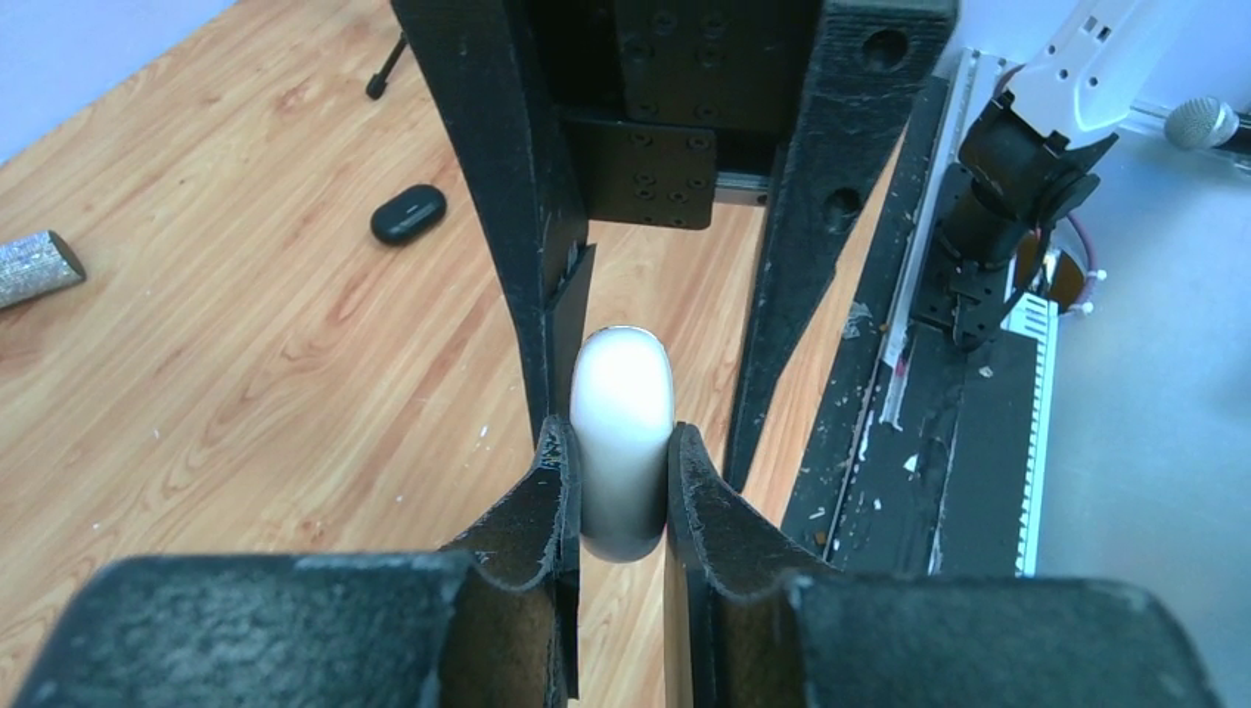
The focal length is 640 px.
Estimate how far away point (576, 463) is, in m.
0.114
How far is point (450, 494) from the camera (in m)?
0.420
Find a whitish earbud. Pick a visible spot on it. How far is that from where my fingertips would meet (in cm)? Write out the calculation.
Where the fingertips would meet: pixel (631, 435), depth ≈ 14.9 cm
Whitish earbud: pixel (623, 375), depth ≈ 13.2 cm
Forward = object depth - fingertip depth = 13.2 - 14.9 = -1.7 cm
Right of the fingertips ≈ -0.1 cm
Down from the fingertips ≈ -1.4 cm
Distance = sqrt(forward^2 + right^2 + down^2) = sqrt((-1.7)^2 + (-0.1)^2 + (-1.4)^2) = 2.2 cm
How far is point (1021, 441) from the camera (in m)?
0.468
